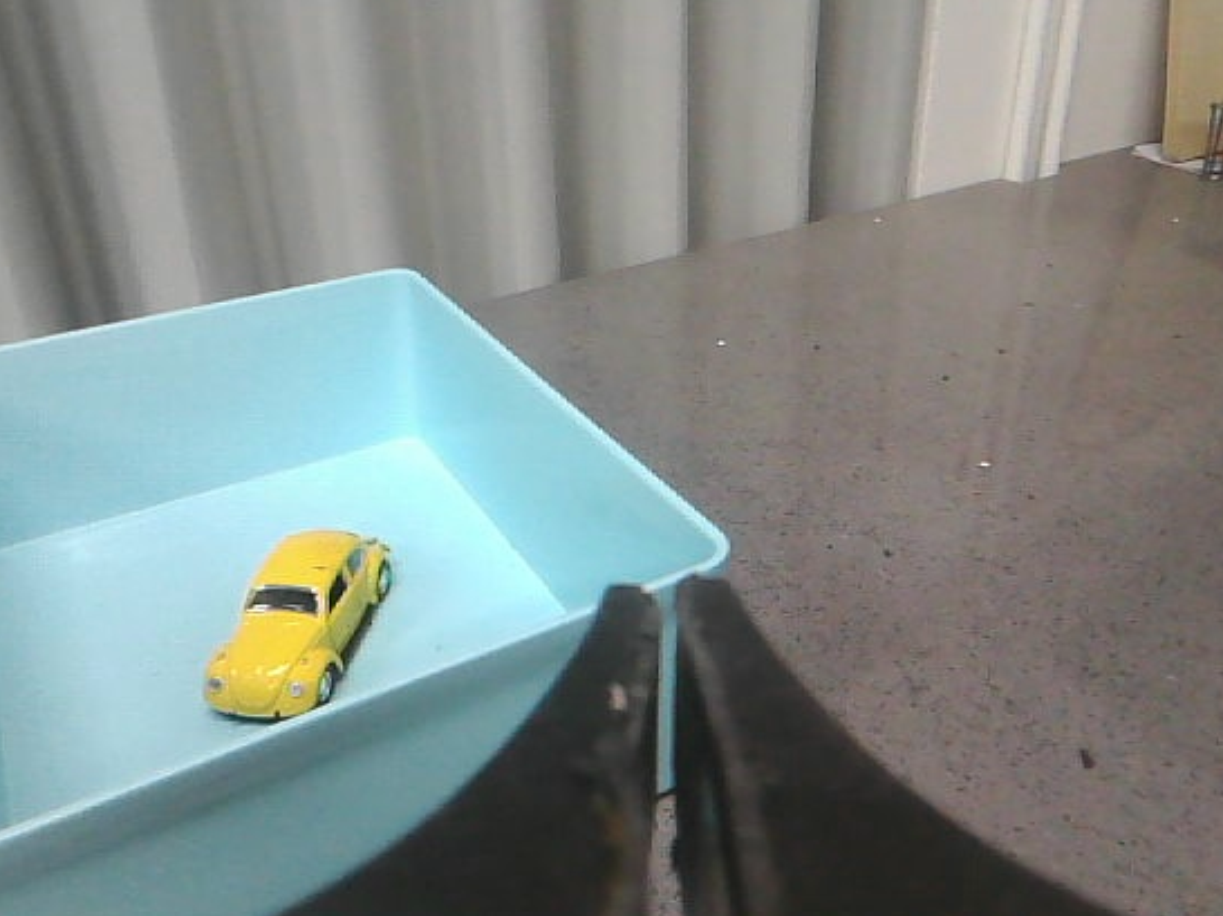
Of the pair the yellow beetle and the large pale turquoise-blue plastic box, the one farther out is the large pale turquoise-blue plastic box.
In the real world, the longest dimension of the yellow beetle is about 0.083 m.
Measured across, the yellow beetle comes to 0.044 m.
